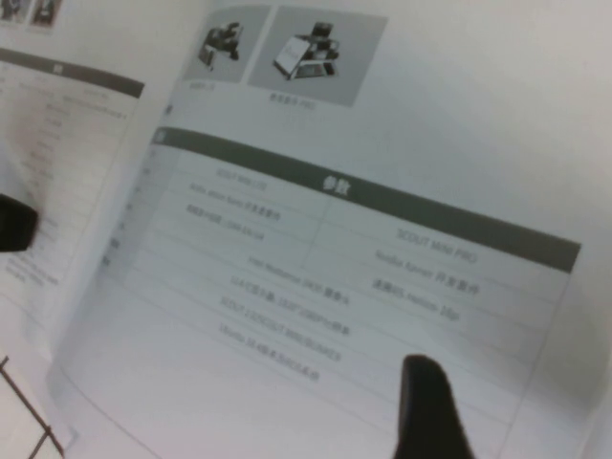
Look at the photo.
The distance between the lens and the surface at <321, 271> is 20.3 cm.
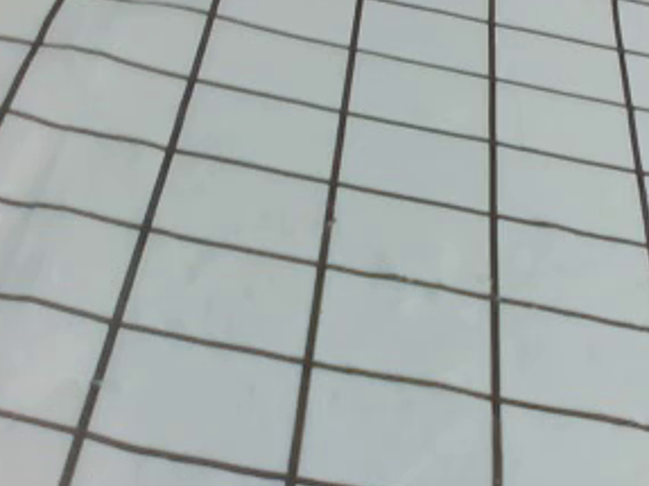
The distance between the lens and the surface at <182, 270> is 35.5 cm.
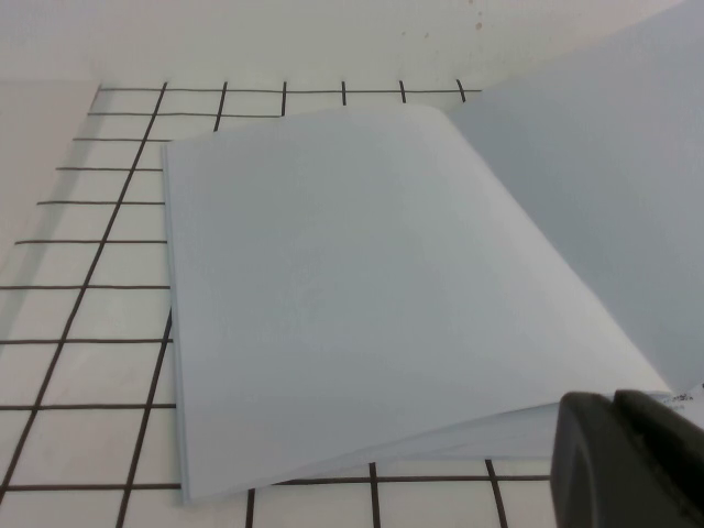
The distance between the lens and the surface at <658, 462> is 8.7 cm.
